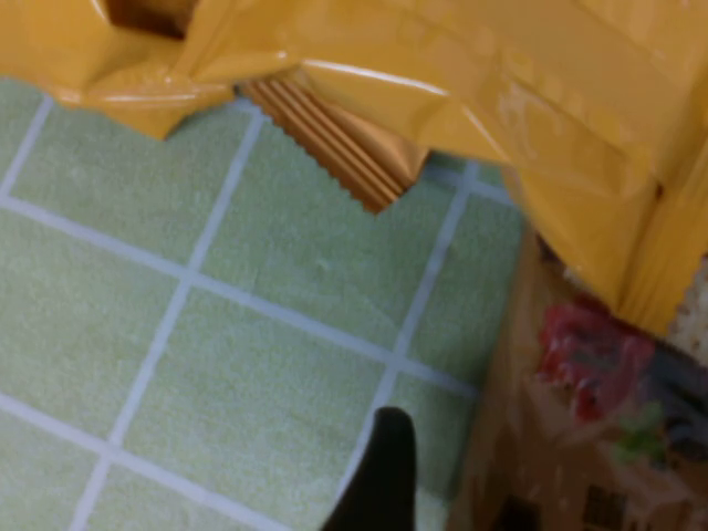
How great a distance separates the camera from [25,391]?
0.508ft

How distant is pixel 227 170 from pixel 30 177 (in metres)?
0.049

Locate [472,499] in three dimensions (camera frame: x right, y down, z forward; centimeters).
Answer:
(2.4, 4.4, 13.5)

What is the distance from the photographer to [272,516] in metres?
0.145

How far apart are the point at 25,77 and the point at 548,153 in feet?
0.395

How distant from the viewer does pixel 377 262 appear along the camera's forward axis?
15.4 cm

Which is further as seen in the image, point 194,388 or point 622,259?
point 194,388

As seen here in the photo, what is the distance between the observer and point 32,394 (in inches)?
6.09

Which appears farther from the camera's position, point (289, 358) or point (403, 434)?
point (289, 358)

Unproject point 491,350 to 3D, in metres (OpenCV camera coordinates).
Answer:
(0.031, 0.015, 0.147)

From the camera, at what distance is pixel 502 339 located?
142 millimetres

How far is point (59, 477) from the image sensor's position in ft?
0.493

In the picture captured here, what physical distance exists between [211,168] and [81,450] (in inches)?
2.80

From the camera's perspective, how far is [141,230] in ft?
0.526

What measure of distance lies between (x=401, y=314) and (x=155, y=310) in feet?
0.186

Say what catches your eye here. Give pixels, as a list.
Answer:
- yellow packets (443, 66)

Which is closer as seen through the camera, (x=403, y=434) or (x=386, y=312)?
(x=403, y=434)

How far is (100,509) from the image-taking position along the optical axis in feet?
0.486
